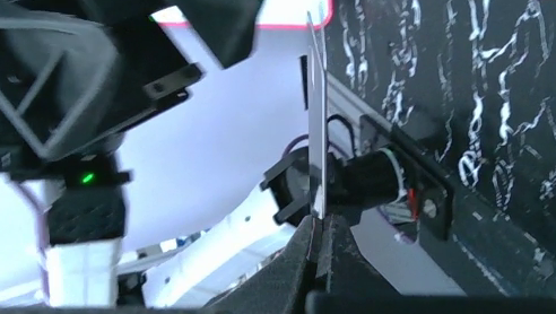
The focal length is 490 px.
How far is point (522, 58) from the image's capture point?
321mm

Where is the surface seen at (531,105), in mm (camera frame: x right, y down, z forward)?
(178, -36, 324)

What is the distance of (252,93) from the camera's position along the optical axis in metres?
0.799

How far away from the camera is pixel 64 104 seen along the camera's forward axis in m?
0.239

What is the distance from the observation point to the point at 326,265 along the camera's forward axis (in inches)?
3.81

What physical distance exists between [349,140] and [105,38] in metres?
0.518

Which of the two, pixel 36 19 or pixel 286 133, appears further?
pixel 286 133

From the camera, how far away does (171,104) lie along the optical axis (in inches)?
11.58

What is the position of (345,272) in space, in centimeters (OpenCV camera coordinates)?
(1.3, 2.2, 9.1)

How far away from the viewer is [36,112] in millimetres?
240

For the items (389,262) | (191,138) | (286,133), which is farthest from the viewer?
(286,133)

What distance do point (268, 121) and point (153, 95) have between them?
551 millimetres

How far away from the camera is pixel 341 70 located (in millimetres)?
663

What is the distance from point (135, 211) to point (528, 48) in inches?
26.15

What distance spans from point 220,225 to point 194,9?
0.313 meters

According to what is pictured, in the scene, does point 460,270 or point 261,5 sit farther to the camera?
point 460,270

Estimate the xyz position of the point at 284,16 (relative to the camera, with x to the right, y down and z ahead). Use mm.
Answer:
(9, -173, 611)

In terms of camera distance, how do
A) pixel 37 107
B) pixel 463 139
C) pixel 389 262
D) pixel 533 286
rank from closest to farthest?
pixel 37 107 → pixel 533 286 → pixel 463 139 → pixel 389 262

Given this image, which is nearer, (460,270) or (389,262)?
(460,270)

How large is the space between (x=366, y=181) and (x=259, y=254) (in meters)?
0.138

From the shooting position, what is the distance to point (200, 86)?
0.765m

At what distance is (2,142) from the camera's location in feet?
1.057

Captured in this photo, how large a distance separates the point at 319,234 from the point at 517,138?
11.16 inches
